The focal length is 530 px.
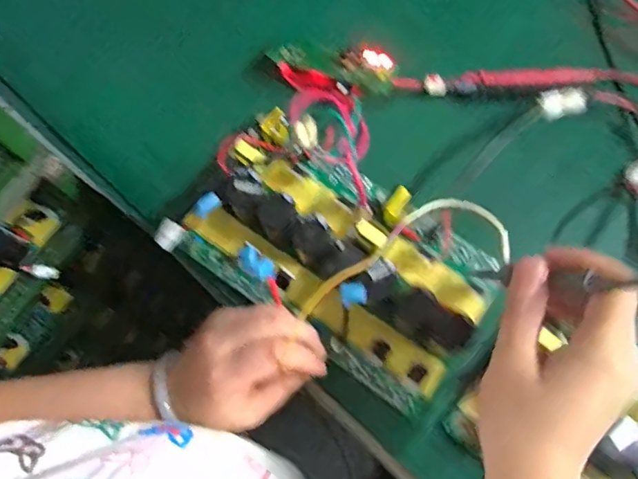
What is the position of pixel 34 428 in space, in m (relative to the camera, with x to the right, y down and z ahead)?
(-0.153, 0.101, 0.284)

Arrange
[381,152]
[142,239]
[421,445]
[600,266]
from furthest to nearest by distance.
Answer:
1. [142,239]
2. [381,152]
3. [421,445]
4. [600,266]

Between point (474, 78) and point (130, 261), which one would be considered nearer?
point (474, 78)

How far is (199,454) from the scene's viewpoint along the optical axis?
307mm

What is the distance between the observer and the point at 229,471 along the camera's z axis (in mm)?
306

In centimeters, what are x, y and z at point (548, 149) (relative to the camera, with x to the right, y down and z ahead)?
(20.0, -7.8, 46.1)

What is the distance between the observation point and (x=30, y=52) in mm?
517

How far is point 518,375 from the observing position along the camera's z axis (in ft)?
0.888

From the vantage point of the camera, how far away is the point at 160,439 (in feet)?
0.991

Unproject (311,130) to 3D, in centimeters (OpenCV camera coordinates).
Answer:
(-0.6, -8.6, 41.9)

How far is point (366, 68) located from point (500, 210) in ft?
0.541

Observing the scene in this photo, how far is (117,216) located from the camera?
572 millimetres

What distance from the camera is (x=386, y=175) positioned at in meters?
0.448

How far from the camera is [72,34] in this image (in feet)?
1.711

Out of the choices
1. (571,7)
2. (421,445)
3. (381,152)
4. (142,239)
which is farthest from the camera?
(142,239)

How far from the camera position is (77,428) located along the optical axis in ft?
0.965

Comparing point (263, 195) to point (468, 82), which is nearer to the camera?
point (263, 195)

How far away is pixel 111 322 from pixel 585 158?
0.645 m

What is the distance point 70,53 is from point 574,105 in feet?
1.531

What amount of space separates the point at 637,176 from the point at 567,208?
0.064 meters

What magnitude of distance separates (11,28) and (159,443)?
0.438m

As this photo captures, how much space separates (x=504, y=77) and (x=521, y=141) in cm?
5.7

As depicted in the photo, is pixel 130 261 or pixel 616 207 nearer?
pixel 616 207
